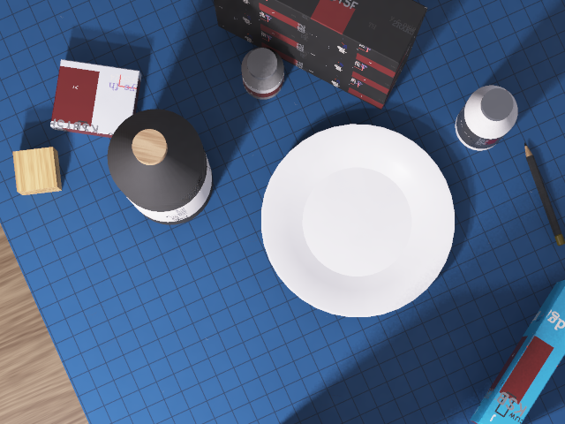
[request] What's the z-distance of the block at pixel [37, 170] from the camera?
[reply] 1.86m
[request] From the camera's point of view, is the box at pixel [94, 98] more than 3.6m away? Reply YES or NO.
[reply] NO
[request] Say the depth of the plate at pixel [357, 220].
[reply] 1.89m
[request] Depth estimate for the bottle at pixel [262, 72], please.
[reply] 1.80m
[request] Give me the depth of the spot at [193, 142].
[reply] 1.65m
